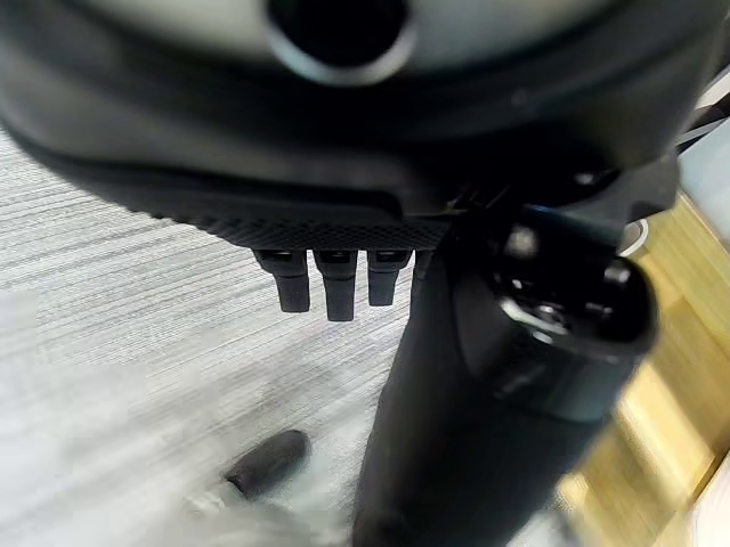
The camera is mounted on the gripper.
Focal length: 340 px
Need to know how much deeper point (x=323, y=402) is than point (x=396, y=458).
51.7 centimetres.

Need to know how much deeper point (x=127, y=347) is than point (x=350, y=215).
48.4 centimetres.

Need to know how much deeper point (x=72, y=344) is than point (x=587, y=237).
47.9 centimetres.

